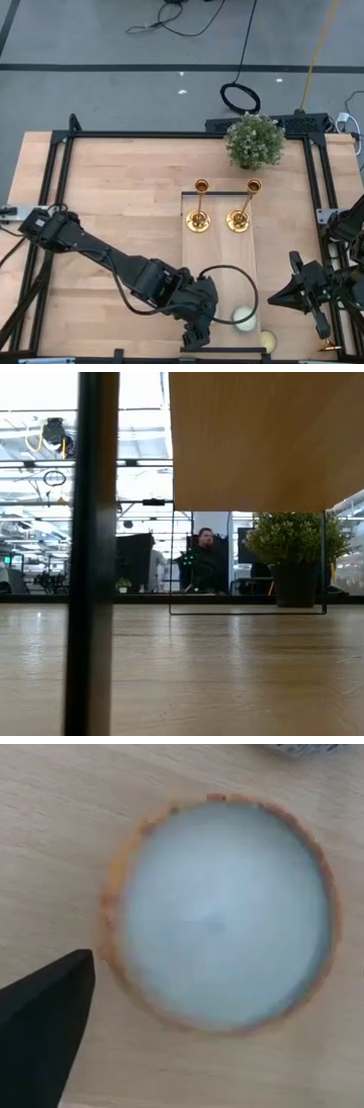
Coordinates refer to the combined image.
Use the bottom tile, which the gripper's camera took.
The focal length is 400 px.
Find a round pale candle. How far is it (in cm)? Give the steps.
Position in the image: (216, 916)
Endpoints: (214, 1032), (226, 796)
Size in the image = √((226 − 214)² + (1032 − 796)²) = 236 px
Real size ≈ 7.8 cm
Distance = focal length × real size ÷ size in the image = 400 × 7.8 ÷ 236 = 13.2 cm
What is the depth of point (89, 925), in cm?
12.0
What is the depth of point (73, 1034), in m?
0.09
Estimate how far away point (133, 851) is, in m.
0.12
